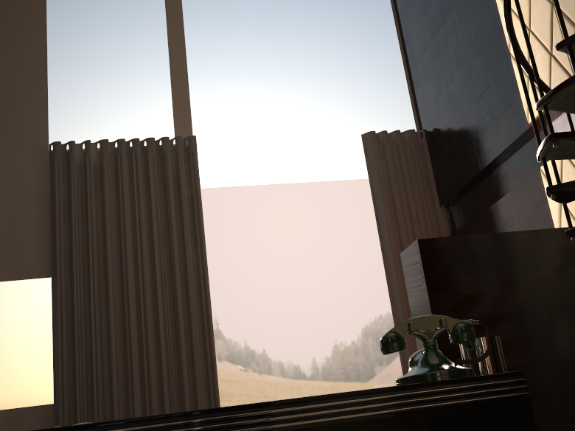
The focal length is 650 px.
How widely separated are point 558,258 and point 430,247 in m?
0.79

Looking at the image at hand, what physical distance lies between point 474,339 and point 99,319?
4.76 meters

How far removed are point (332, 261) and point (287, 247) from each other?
49 centimetres

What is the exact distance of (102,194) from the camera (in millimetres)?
5866

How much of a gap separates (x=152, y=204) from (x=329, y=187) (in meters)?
2.04

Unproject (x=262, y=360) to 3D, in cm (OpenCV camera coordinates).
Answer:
(-25, 141, 632)

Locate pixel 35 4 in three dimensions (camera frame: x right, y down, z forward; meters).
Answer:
(-2.49, -2.09, 6.50)

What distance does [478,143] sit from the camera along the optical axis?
5.52m

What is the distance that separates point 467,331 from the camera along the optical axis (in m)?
1.26

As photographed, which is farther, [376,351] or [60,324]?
[376,351]

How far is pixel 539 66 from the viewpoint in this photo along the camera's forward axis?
4.53 m

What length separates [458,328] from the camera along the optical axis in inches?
49.9

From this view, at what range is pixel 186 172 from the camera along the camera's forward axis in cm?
611

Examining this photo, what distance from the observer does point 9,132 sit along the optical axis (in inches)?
237

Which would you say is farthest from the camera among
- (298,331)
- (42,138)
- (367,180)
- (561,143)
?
(367,180)

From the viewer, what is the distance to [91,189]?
5.85 metres

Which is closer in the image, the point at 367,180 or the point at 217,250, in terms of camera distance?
the point at 217,250

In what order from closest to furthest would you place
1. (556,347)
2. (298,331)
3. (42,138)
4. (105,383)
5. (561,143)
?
(561,143) → (556,347) → (105,383) → (42,138) → (298,331)

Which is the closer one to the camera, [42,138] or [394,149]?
[42,138]

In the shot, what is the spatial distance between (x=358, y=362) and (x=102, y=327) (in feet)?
8.25

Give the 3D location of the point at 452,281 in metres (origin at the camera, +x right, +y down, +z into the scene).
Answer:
(0.93, 0.37, 3.68)

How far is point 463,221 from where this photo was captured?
19.8ft

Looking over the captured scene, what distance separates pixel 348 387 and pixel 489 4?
145 inches
